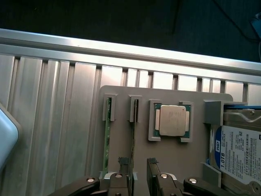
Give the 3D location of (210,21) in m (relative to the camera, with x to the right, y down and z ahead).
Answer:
(0.602, -0.572, 1.216)

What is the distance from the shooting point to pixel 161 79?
0.834 ft

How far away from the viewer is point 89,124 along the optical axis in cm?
24.1

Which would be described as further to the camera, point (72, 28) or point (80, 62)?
point (72, 28)

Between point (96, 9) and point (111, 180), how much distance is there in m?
1.262

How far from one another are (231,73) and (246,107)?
3.89 inches

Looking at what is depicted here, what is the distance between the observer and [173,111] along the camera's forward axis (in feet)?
0.755

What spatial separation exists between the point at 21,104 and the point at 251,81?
365mm

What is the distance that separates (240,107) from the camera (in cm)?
19.8

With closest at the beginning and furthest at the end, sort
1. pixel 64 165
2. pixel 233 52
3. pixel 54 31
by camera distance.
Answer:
pixel 64 165 → pixel 54 31 → pixel 233 52

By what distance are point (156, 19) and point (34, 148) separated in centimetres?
118.0

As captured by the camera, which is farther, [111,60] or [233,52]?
[233,52]

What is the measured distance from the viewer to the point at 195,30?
47.03 inches

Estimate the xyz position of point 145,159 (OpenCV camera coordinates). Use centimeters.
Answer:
(2.2, 9.0, 23.6)

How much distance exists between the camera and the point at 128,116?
238 millimetres

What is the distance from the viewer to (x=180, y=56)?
0.849 ft

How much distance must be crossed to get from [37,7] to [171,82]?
124.8cm

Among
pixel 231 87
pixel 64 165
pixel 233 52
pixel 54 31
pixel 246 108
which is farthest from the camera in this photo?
pixel 233 52

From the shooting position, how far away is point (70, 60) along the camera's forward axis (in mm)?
244

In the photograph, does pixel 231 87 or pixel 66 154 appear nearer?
pixel 66 154

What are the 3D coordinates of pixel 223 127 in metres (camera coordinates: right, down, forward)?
(0.123, 0.039, 0.211)

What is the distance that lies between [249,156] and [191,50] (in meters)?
1.132

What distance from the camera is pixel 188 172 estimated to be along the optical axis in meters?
0.241
